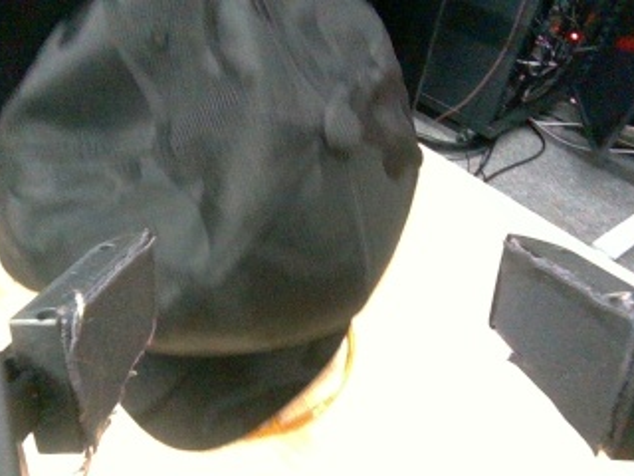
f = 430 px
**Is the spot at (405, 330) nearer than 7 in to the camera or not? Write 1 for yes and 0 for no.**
0

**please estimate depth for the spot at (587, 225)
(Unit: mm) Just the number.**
1456

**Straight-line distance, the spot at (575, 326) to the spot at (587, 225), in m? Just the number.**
1.608

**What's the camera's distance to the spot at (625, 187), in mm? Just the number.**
1622

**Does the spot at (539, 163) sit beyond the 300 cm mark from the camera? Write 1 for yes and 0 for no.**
0

